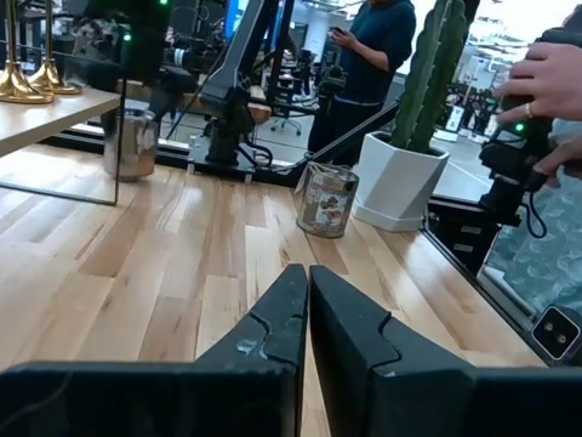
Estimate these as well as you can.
- Compare pixel column 80, row 83 with pixel column 172, row 148: which one is closer to the camera?
1: pixel column 172, row 148 2: pixel column 80, row 83
- 2
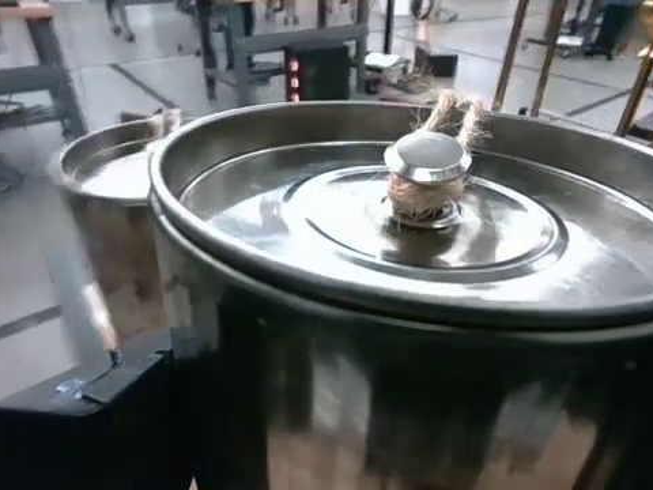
- Compare pixel column 340, row 90 with pixel column 65, row 381: which one is closer to the camera?
1: pixel column 65, row 381 2: pixel column 340, row 90
- 1
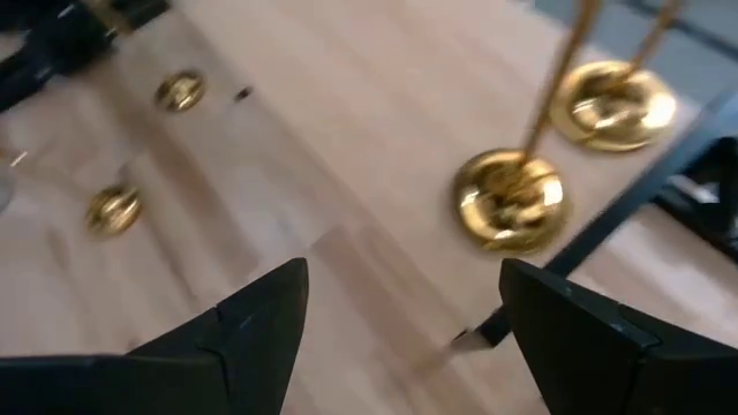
- Compare pixel column 256, row 301 with pixel column 517, row 112: which one is closer to the camera?
1: pixel column 517, row 112 2: pixel column 256, row 301
- 2
